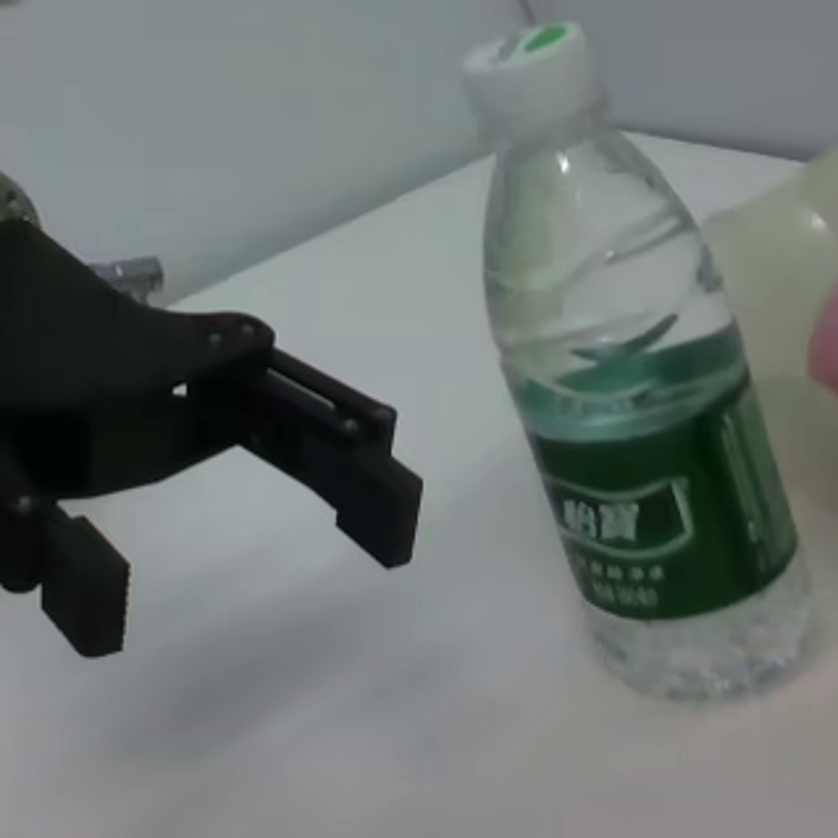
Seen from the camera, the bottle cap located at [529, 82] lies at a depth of 0.379 meters.
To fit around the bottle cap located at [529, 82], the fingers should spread 0.030 meters.
